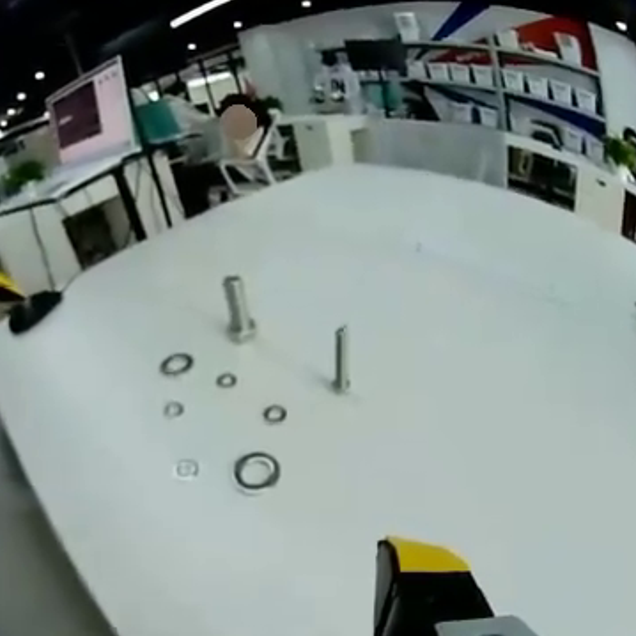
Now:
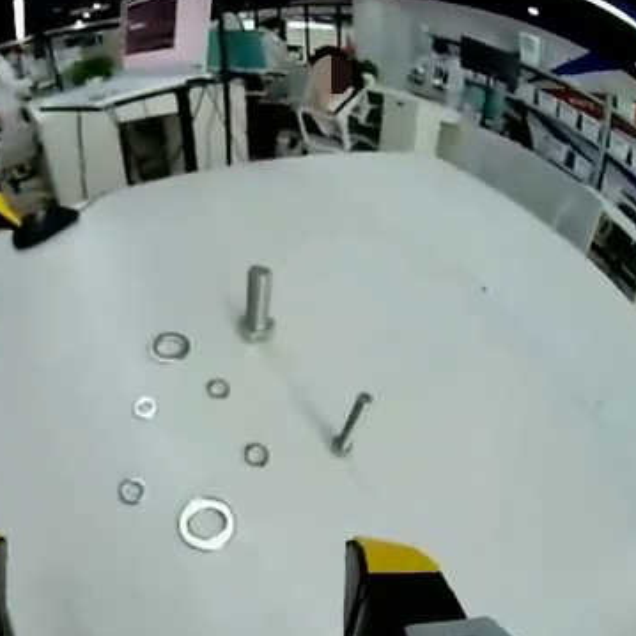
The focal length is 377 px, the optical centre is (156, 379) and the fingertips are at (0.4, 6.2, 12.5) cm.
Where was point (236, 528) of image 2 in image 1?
[280, 470]
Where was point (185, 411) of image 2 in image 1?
[206, 404]
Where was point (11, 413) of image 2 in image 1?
[57, 451]
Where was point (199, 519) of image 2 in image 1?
[248, 471]
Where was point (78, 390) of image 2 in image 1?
[112, 415]
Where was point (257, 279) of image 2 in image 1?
[232, 285]
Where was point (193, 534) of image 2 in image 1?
[247, 484]
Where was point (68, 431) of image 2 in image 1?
[114, 445]
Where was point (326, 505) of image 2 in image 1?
[344, 435]
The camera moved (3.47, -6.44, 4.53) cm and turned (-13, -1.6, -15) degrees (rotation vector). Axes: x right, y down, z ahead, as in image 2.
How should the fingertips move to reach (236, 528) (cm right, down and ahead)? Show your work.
Match in image 1: (280, 470)
Lens distortion: small
Corrected for the turn = (280, 470) rotated by (13, 1.6, 15) degrees = (271, 413)
Disparity in y = 413 - 528 = -115 px
Pixels from centre = 413 - 379 = 34 px
Depth = (focal length * move down - pixels from centre * move ahead) / disparity = (377 * (-6.44) - 34 * 4.53) / (-115) = (-2427.88 - 154.02) / (-115) = -2581.9 / (-115) = 22.5 cm
Right of the camera ~ 5.1 cm
Down from the camera ~ 9.5 cm
From the fingertips = (right, down, depth) - fingertips = (5.1, 9.5, 22.5) - (0.4, 6.2, 12.5) = (4.7, 3.3, 10.0) cm
Would closing now pinch that exact spot? no
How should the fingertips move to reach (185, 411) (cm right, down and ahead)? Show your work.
Match in image 1: (206, 404)
Lens distortion: small
Corrected for the turn = (206, 404) rotated by (13, 1.6, 15) degrees = (220, 333)
Disparity in y = 333 - 411 = -78 px
Pixels from centre = 333 - 379 = -46 px
Depth = (focal length * move down - pixels from centre * move ahead) / disparity = (377 * (-6.44) - (-46) * 4.53) / (-78) = (-2427.88 - (-208.38)) / (-78) = -2219.5 / (-78) = 28.5 cm
Right of the camera = (x - centre x) * depth / focal length = (185 - 156) * 28.5 / 377 = 2.2 cm
Down from the camera = (y - centre y) * depth / focal length = (411 - 379) * 28.5 / 377 = 2.4 cm
From the fingertips = (right, down, depth) - fingertips = (2.2, 2.4, 28.5) - (0.4, 6.2, 12.5) = (1.8, -3.8, 16.0) cm
Would closing now pinch that exact spot? no
